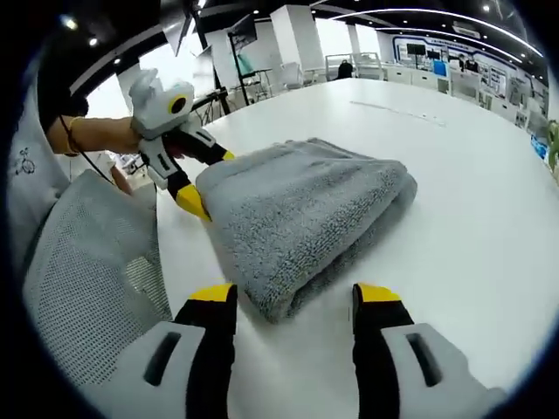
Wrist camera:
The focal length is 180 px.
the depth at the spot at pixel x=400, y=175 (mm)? 142 millimetres
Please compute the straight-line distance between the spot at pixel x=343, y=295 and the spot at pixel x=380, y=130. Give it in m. 0.31 metres
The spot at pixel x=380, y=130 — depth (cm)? 30 centimetres
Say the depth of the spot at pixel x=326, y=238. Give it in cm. 12 centimetres
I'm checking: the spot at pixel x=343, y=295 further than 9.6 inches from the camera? no
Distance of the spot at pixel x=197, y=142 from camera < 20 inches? yes
